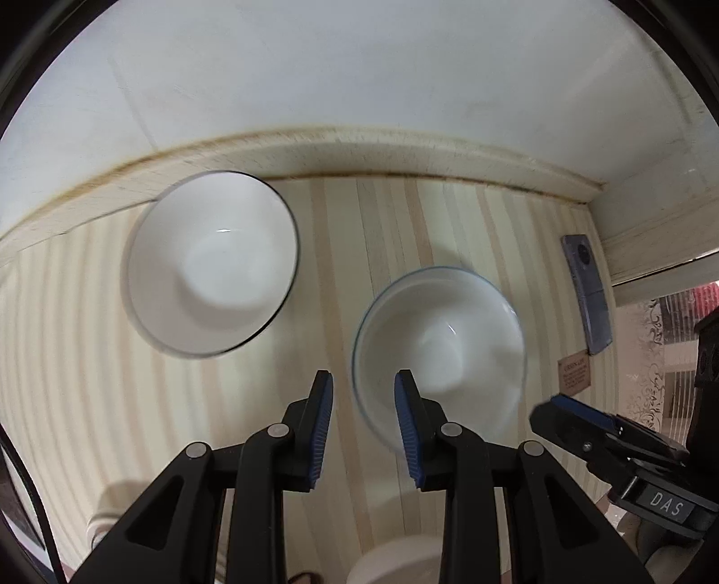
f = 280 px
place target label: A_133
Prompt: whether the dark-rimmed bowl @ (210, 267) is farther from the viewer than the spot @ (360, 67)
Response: yep

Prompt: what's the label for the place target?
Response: A_133

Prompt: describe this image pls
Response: A wrist-camera view of a black gripper with blue-lined fingers over white dishware on a striped surface, with a pale wall or panel behind and a few small items at the right.

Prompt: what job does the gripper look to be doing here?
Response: probably picking up or moving bowls

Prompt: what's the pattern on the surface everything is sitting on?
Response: cream with coloured stripes

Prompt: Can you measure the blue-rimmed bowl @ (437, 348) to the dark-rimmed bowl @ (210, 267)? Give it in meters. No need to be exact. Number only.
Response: 0.18

